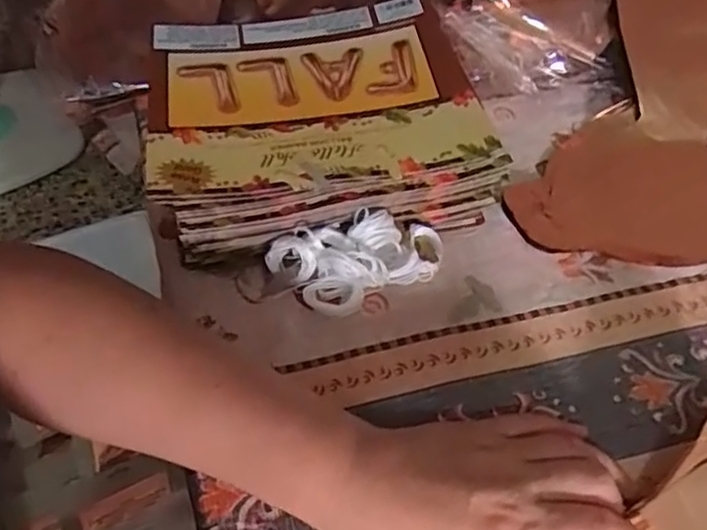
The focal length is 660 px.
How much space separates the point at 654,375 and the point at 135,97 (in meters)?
0.399

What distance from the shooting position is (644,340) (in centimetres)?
38.5

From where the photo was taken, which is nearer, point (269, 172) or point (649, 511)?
point (649, 511)

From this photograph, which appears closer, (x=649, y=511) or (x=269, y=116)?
(x=649, y=511)

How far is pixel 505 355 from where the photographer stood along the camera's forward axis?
0.380 metres

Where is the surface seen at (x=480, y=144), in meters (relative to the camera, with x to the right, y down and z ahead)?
(0.076, -0.072, 0.391)

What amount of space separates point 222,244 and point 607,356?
0.233 metres

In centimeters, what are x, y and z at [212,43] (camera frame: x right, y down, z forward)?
(-9.5, -15.0, 44.5)

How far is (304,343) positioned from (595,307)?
6.93 inches

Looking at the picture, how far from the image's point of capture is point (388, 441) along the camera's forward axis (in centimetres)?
30.9

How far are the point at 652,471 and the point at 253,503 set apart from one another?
0.204m

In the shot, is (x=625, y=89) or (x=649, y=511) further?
(x=625, y=89)

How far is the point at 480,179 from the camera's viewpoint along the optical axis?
1.305ft

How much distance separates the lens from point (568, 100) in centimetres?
49.4

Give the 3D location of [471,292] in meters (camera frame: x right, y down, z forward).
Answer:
(0.073, 0.017, 0.406)

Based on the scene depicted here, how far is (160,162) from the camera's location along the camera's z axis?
37.9 centimetres

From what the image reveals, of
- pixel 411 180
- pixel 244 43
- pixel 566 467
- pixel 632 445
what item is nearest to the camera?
pixel 566 467

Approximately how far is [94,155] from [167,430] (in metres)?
1.184

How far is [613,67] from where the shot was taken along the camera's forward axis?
495 millimetres

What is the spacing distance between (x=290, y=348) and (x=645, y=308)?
21.4cm

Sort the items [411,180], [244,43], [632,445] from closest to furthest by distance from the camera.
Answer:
[632,445]
[411,180]
[244,43]

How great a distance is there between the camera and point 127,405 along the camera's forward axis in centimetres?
30.7

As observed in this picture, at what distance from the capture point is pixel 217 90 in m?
0.419
